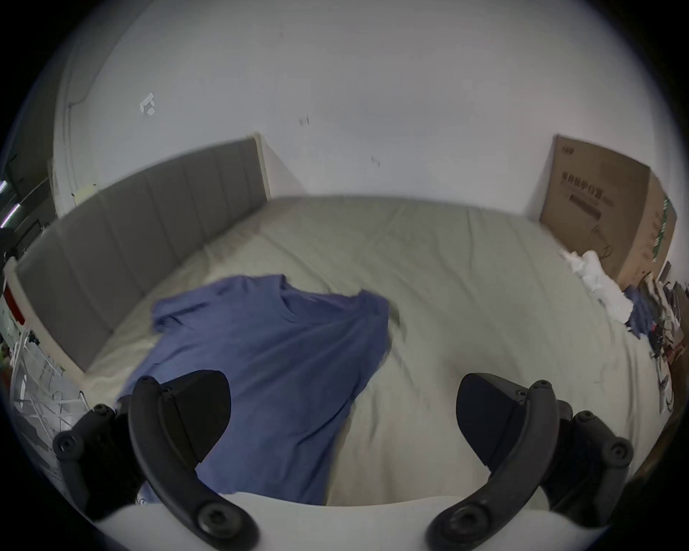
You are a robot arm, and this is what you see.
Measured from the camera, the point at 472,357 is twenty-five centimetres away.
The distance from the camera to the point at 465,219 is sixty-six centimetres.
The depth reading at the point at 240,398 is twenty-two centimetres.
